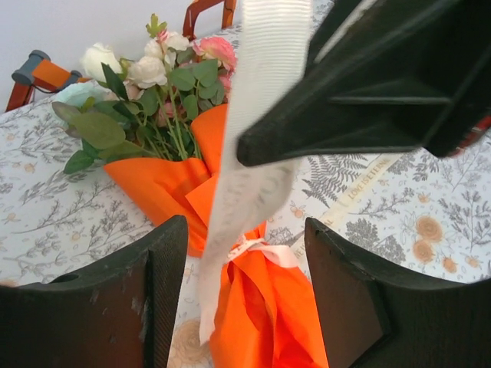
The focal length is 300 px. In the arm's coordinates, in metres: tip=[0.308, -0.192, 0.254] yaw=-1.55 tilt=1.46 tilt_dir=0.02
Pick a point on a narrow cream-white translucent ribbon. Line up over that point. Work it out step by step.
Narrow cream-white translucent ribbon: at (249, 195)
Where the gripper would land: (245, 222)
Error right in the picture: about 0.000 m
Error up in the picture: about -0.001 m
Picture right, in the arm's axes = (cos(yaw), sin(yaw)) = (cos(-1.55), sin(-1.55)) = (0.021, -1.000)
Picture up, in the arm's axes = (-sin(yaw), cos(yaw)) = (1.000, 0.021)
Move = error right * picture right + error up * picture up = 0.000 * (0.021, -1.000) + (-0.001) * (1.000, 0.021) = (-0.001, 0.000) m
Goal = tip + move = (0.308, -0.192) + (-0.001, 0.000) = (0.307, -0.192) m
Length of the move = sqrt((-0.001)^2 + 0.000^2) = 0.001 m
Lined up before moving (within 0.02 m)? 0.001 < 0.02, so yes
